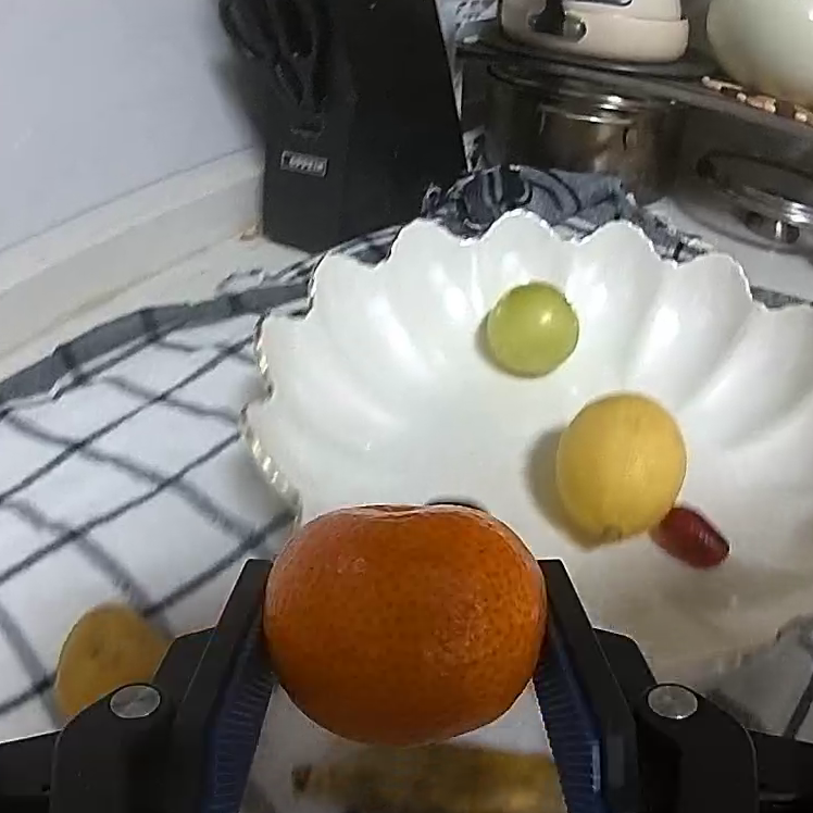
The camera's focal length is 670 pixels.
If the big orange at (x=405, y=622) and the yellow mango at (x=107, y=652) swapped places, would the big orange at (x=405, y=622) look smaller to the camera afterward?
yes
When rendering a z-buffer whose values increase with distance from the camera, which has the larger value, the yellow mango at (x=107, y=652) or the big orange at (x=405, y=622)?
the yellow mango
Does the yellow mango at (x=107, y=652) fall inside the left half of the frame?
yes
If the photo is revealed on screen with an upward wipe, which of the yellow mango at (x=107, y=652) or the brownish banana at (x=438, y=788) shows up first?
the brownish banana
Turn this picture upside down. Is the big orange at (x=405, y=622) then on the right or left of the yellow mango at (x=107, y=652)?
left
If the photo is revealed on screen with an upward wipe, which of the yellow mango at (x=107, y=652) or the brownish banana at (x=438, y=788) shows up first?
the brownish banana
